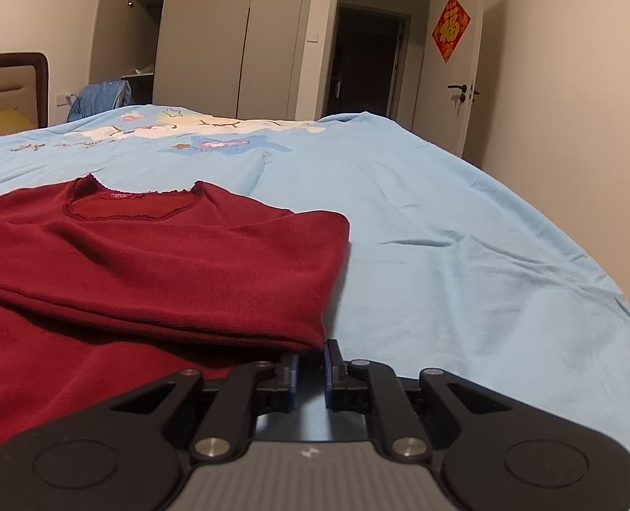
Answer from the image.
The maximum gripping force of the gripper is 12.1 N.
In this picture, how far from the camera is point (x=56, y=255)? Answer in a sentence.
Point (x=56, y=255) is at a depth of 19.7 centimetres.

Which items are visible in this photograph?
A folded red garment, a bed with a light blue cover, a wardrobe, an open door with a red and gold decoration, and a gripper are in view.

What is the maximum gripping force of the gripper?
12.1 N

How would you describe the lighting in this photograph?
Dim indoor lighting

Is the distance from the camera to the bed at (x=466, y=236) greater than the distance to the red shirt at (x=150, y=263)?
yes

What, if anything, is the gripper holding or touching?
The tips of the gripper are at the corner of a folded dark red garment.

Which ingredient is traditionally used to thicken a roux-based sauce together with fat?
Flour

